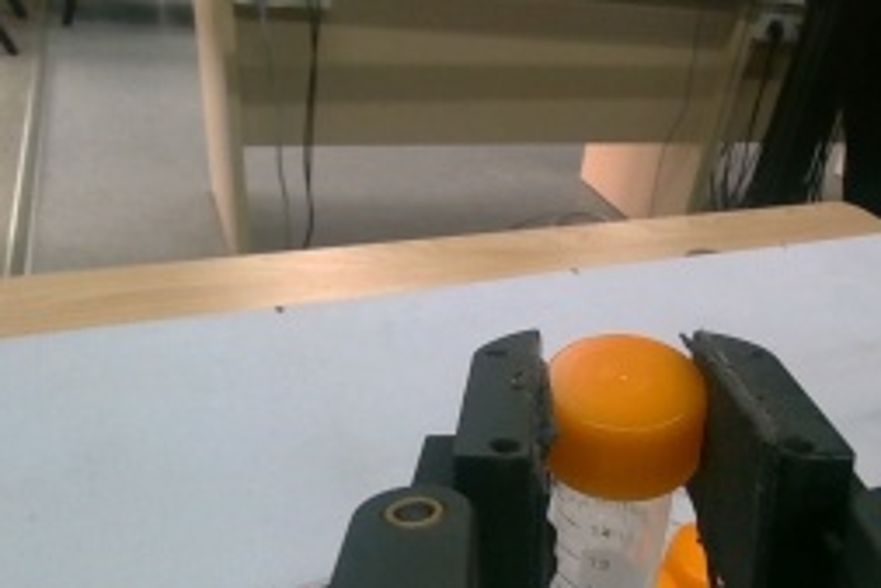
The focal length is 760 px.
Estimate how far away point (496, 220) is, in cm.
217.2
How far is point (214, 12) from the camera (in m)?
1.399
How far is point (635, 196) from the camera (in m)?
2.221
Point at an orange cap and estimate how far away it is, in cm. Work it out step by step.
Pixel: (625, 377)
Opposite edges: (628, 335), (628, 499)
Span in pixels = 499 − 335 = 164 px
Physical span ≈ 2.3 cm
Distance = focal length × physical span ÷ span in pixels = 760 × 2.3 ÷ 164 = 10.7 cm
